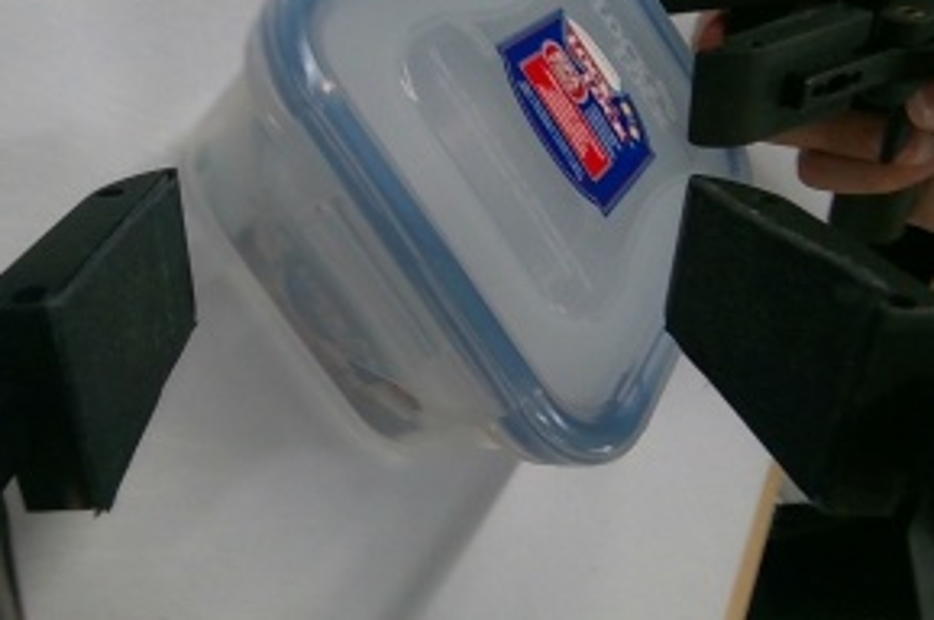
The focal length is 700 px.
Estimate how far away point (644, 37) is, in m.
0.167
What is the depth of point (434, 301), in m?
0.111
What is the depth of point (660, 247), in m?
0.143
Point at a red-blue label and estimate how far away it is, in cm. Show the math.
Pixel: (563, 75)
Endpoints: (534, 28), (625, 192)
Size in the image = sqrt((625 - 534)^2 + (192 - 28)^2) = 188 px
Real size: about 3.8 cm
Depth = focal length * real size / size in the image = 700 * 3.8 / 188 = 14.1 cm
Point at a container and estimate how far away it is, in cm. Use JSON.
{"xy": [463, 285], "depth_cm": 11.1}
